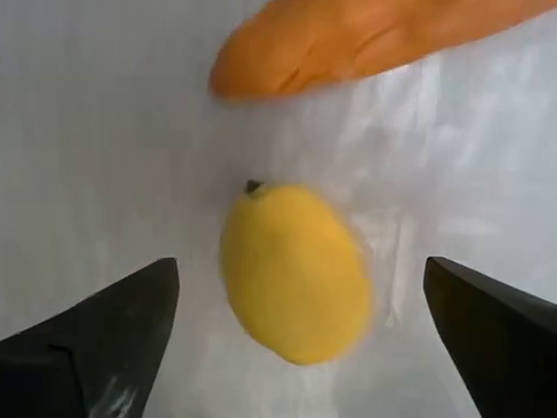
<question>Which is nearest the camera out of the pale grey desk at x=29, y=138 and the small yellow lemon-shaped toy fruit at x=295, y=275?
(A) the pale grey desk
(B) the small yellow lemon-shaped toy fruit</question>
<answer>B</answer>
<question>What is the depth value of the spot at x=327, y=157?
(A) 28.8 cm
(B) 15.2 cm</question>
<answer>B</answer>
<question>Quick one: the spot at x=161, y=99 nearer the lens than the spot at x=441, y=275?
(A) Yes
(B) No</question>
<answer>B</answer>
<question>Is the spot at x=131, y=161 less than 10 cm away from where the picture was taken?
(A) Yes
(B) No</question>
<answer>B</answer>
<question>What distance separates the spot at x=301, y=156 from the camera?
(A) 35.0 cm
(B) 10.0 cm
(C) 23.0 cm
(D) 15.2 cm</question>
<answer>D</answer>
